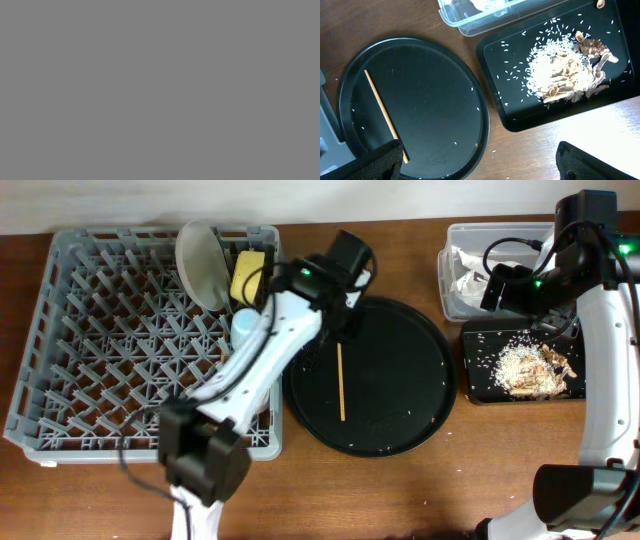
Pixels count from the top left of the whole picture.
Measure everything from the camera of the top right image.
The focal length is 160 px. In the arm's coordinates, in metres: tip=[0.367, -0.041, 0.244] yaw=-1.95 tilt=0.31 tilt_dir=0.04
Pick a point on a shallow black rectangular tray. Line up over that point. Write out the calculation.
Shallow black rectangular tray: pixel (520, 115)
Where the gripper would land: (494, 90)
Offset right in the picture ≈ 0.054 m
Offset up in the picture ≈ -0.053 m
Picture right, in the arm's axes = (cos(yaw), sin(yaw)) = (cos(-1.95), sin(-1.95)) = (-0.370, -0.929)
Picture up, in the arm's axes = (-sin(yaw), cos(yaw)) = (0.929, -0.370)
Move = offset right × picture right + offset up × picture up = 0.054 × (-0.370, -0.929) + (-0.053) × (0.929, -0.370) = (-0.069, -0.031) m
Goal = tip + move = (0.367, -0.041) + (-0.069, -0.031) = (0.298, -0.072) m
Distance to move = √((-0.069)² + (-0.031)²) = 0.076 m
Lined up before moving (within 0.02 m)? 0.076 ≥ 0.02, so no
